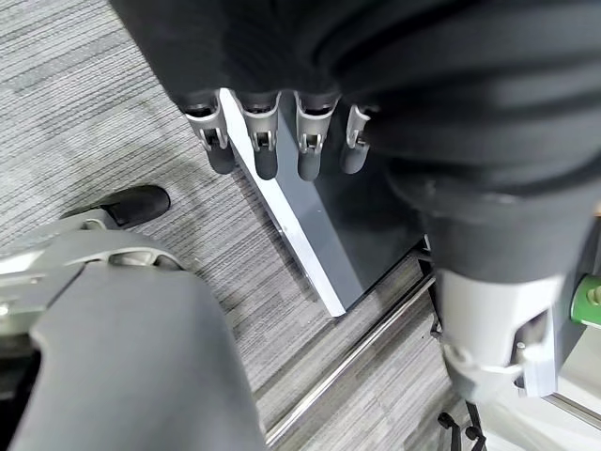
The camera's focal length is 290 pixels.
Assess if the spot at pixel <180, 224> is at a larger distance from the camera than the spot at pixel <272, 106>.
=> Yes
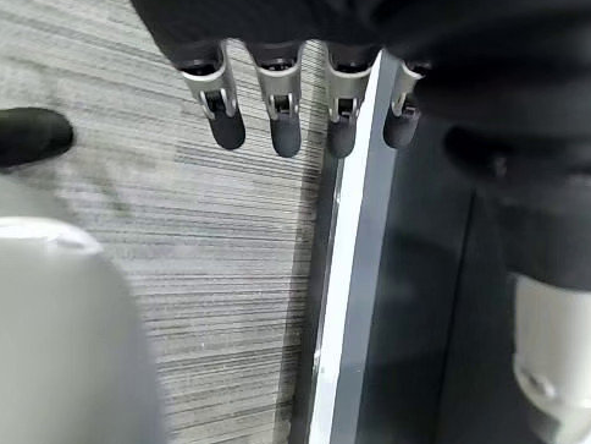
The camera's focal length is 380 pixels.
Assess if the spot at pixel <557, 401> is at a larger distance from the camera than the spot at pixel <379, 257>.
=> No
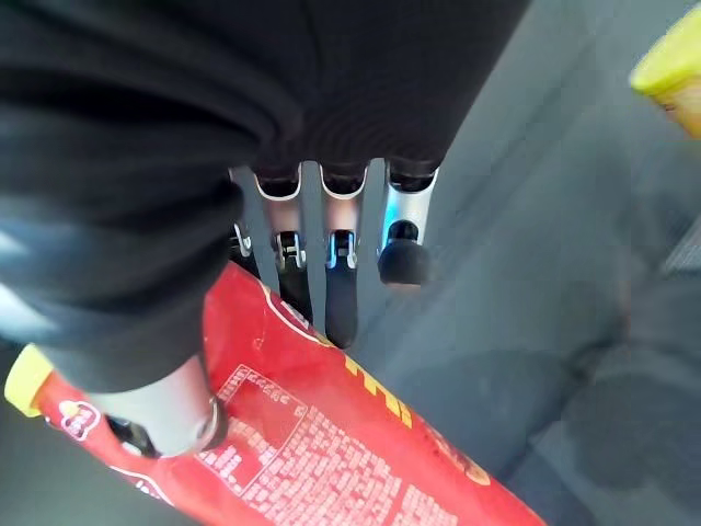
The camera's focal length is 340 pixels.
Assess if the spot at pixel <436, 445> is at a larger distance from the camera than the spot at pixel <108, 452>.
=> Yes
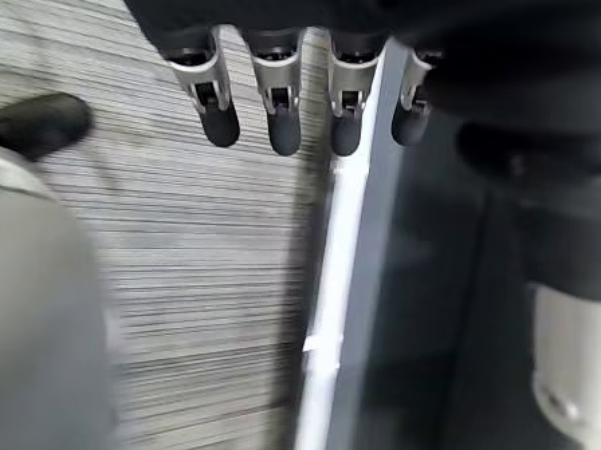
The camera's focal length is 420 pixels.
Assess if the spot at pixel <293, 354> is at a larger distance from the camera than the spot at pixel <4, 86>.
=> Yes
